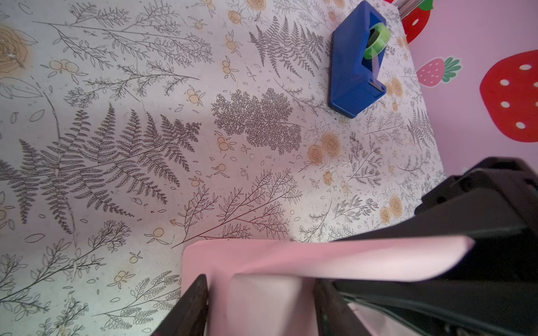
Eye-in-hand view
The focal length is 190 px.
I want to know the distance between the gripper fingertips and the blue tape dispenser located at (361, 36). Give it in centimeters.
35.2
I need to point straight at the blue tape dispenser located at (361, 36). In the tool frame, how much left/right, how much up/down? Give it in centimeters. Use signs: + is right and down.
(15.8, -13.7)
